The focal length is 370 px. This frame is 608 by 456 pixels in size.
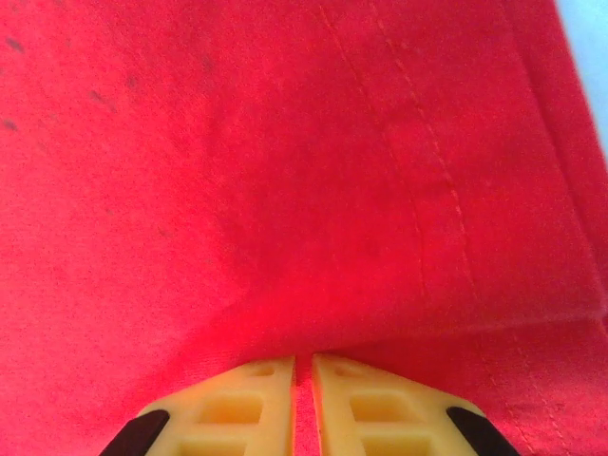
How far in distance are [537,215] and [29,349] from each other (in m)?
0.130

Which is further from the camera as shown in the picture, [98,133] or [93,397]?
[93,397]

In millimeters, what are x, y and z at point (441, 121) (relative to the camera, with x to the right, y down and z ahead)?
(27, -21, 71)

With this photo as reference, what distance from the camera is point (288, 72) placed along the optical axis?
7.2 cm

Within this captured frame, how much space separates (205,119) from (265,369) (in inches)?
2.14

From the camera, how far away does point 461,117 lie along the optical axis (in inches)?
2.75

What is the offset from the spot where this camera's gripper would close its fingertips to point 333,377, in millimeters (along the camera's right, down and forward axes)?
(5, -5, -18)

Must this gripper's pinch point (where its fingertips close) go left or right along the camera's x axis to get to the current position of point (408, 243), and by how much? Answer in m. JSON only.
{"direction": "right", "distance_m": 0.022}

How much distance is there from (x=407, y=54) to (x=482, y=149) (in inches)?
0.90

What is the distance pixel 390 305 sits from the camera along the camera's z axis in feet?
0.266

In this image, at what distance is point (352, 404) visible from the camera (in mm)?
67

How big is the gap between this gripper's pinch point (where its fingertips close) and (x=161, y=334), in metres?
0.038

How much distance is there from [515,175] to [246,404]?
2.66 inches

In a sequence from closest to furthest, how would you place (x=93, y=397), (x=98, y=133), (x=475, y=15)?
(x=475, y=15), (x=98, y=133), (x=93, y=397)

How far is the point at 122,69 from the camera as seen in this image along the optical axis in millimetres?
77

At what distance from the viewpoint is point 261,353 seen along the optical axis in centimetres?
9.1

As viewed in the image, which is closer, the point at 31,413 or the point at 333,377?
the point at 333,377

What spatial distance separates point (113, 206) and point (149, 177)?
1.3 centimetres

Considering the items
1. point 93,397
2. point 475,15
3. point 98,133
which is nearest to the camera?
point 475,15

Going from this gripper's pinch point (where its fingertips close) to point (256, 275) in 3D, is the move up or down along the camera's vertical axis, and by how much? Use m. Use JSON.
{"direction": "up", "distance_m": 0.024}

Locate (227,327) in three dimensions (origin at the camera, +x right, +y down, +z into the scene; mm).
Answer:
(-18, 24, 92)

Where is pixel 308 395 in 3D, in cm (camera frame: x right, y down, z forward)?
(0.2, 4.1, 9.2)

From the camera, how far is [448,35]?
0.214 ft

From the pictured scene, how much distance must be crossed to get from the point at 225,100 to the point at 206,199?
22 millimetres

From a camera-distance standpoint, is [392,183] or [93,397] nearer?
[392,183]

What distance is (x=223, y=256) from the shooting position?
8.8 cm

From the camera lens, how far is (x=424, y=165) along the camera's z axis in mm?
73
